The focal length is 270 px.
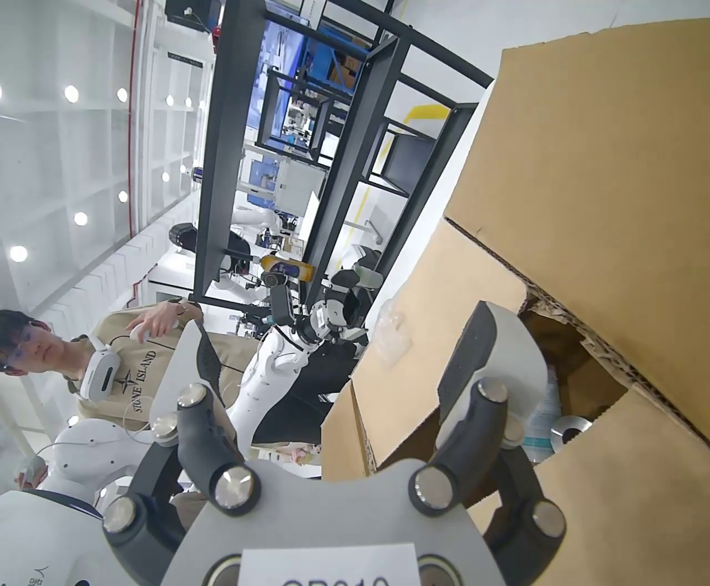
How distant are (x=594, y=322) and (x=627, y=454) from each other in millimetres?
51

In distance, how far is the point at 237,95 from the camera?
24.95 inches

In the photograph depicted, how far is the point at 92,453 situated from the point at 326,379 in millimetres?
614

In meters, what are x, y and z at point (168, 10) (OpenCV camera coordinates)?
(-2.145, -3.247, 2.777)

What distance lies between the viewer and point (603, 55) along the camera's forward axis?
11.0 centimetres

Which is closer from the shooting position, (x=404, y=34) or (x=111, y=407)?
(x=404, y=34)

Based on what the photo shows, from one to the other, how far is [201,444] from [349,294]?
48.6cm

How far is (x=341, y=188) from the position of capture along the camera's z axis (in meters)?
0.749

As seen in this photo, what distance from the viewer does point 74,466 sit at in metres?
0.398

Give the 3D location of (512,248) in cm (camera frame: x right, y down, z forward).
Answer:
(9.7, -2.3, 16.0)

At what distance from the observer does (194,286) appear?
28.86 inches

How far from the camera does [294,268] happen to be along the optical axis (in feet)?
3.003

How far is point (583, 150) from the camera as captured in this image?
12.1 cm

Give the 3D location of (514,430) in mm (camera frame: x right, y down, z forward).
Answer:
(46, 41, 75)

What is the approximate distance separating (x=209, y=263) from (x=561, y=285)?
0.812 metres

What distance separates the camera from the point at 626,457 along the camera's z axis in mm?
90

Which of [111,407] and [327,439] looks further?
[111,407]

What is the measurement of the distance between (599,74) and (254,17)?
2.624 feet

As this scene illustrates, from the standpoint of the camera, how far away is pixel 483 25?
4.937 ft

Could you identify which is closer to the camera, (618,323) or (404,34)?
(618,323)

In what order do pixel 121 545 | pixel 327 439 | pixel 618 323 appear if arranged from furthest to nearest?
pixel 327 439
pixel 618 323
pixel 121 545

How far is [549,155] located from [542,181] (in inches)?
0.55

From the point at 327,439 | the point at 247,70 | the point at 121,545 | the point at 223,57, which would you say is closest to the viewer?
the point at 121,545
